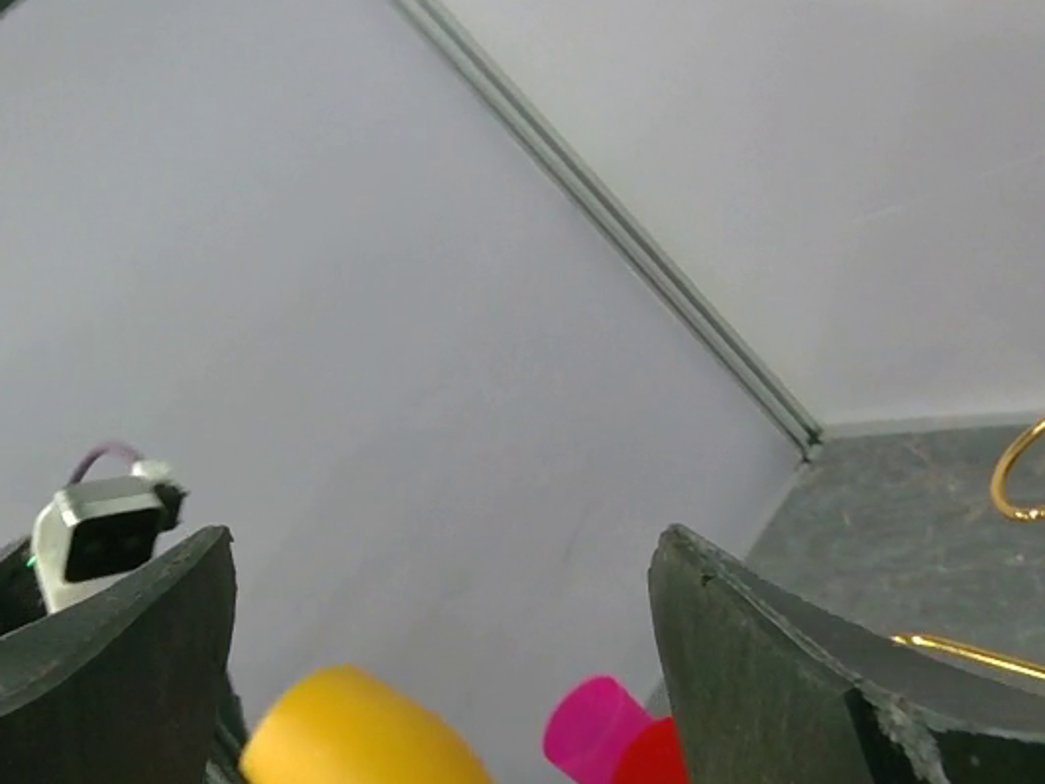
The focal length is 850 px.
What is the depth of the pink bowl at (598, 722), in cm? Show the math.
Real size ≈ 7.8 cm
Edges: (569, 775), (619, 686)
Size in the image = √((619 - 569)² + (775 - 686)²) = 102 px
Depth = focal length · real size / size in the image = 850 · 7.8 / 102 = 65.0 cm
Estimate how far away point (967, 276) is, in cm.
73.3
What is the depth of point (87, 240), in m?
0.79
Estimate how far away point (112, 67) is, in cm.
80.5
